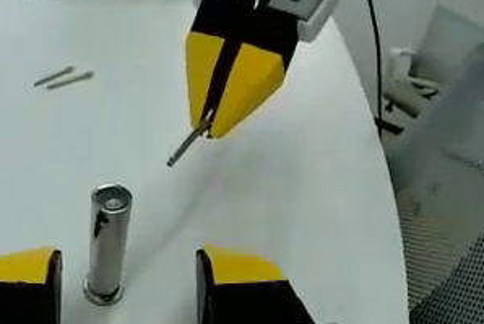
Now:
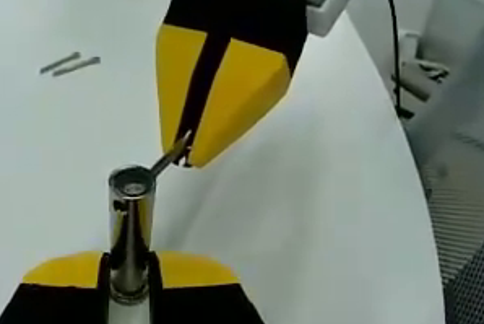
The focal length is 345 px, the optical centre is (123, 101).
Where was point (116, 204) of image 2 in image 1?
[99, 216]
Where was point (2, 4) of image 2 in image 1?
[1, 12]
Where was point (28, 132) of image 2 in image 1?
[22, 143]
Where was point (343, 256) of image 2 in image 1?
[312, 272]
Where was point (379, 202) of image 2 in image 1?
[352, 222]
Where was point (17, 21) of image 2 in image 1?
[14, 31]
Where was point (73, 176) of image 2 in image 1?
[63, 187]
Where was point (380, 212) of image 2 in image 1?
[353, 232]
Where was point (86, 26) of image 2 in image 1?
[82, 39]
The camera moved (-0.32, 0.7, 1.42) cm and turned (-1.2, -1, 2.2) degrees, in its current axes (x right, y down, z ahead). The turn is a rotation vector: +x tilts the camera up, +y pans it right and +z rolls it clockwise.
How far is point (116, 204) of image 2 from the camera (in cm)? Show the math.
In image 1: (99, 216)
Lens distortion: small
With the camera's turn undone = (99, 216) rotated by (1.2, 1, -2.2) degrees = (109, 209)
Disparity in x = 109 - 116 = -7 px, too small to triangulate
Depth ≈ 9.9 cm
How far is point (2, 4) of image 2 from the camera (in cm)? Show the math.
In image 1: (1, 12)
Lens distortion: too large to triangulate
Depth ≈ 50.6 cm
